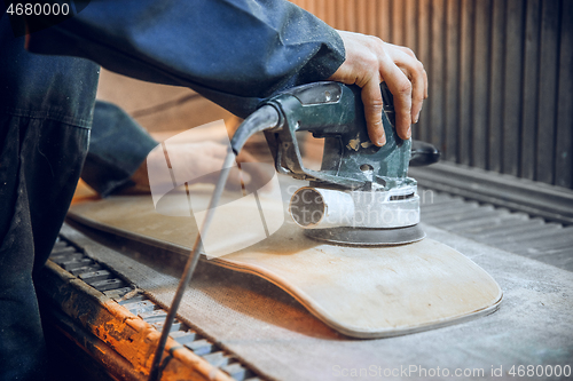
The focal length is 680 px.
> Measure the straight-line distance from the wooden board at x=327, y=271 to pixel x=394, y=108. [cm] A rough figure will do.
24
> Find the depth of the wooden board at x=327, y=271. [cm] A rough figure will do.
80
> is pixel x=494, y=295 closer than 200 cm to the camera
yep
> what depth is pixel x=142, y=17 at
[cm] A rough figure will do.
70
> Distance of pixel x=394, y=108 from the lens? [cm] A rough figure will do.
88
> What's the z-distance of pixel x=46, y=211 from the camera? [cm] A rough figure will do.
93
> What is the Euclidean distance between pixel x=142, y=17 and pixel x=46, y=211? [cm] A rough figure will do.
36
